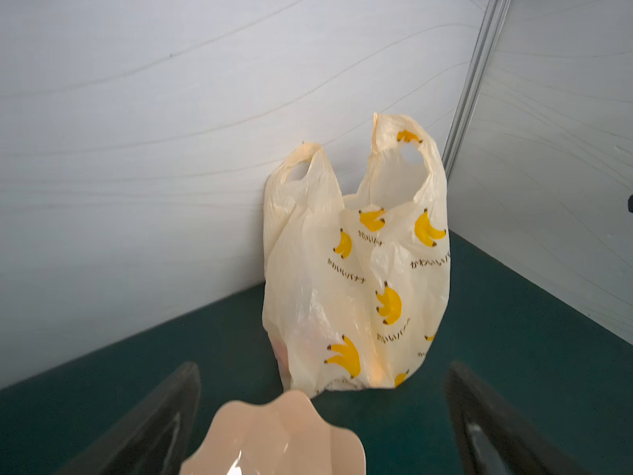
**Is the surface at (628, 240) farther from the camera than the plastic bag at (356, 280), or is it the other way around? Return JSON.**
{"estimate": "surface at (628, 240)"}

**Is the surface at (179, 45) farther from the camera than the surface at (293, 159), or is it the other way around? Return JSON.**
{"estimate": "surface at (293, 159)"}

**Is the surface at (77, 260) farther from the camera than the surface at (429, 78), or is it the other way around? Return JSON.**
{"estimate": "surface at (429, 78)"}

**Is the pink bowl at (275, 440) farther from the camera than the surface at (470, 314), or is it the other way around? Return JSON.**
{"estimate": "surface at (470, 314)"}

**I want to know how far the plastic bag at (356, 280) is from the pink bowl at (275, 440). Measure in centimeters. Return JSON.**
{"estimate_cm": 23.6}

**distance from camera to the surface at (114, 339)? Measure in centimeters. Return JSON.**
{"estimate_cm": 46.9}

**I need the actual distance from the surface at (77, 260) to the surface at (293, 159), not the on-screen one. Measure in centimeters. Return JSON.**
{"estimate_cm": 35.4}

